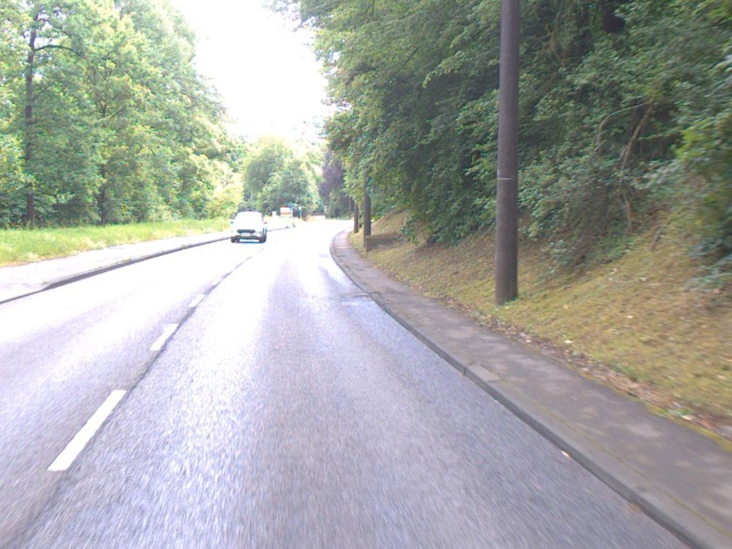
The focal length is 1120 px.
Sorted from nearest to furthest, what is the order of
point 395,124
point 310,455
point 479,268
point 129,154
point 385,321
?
point 310,455
point 385,321
point 479,268
point 395,124
point 129,154

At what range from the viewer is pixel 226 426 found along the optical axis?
8.28m

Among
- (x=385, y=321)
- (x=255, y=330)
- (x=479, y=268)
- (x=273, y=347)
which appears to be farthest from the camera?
(x=479, y=268)

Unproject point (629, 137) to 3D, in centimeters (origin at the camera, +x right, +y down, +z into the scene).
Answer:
(485, -242, 2104)

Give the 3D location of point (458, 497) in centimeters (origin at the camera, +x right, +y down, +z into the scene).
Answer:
(52, 119, 645)

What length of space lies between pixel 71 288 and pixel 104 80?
4978 cm

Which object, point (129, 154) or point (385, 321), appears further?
point (129, 154)

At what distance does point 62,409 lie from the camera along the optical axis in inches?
350

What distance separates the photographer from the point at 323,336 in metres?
14.7

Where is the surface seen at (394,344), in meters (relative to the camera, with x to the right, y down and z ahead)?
(0.34, 0.82, 14.05)

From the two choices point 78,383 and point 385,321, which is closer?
point 78,383

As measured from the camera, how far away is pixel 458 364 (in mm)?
11805

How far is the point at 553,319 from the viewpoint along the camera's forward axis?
14089 millimetres

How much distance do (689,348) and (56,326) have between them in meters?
8.64

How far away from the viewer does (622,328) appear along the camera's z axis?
12287 millimetres

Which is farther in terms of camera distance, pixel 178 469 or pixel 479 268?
pixel 479 268

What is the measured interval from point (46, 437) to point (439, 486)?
2911 mm

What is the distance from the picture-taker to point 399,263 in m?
31.9

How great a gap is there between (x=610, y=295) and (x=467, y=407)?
5.24 metres

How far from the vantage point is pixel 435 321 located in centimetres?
1594

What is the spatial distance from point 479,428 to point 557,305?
6.67 meters

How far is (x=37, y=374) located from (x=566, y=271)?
9.22 metres

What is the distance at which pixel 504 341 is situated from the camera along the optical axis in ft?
43.5
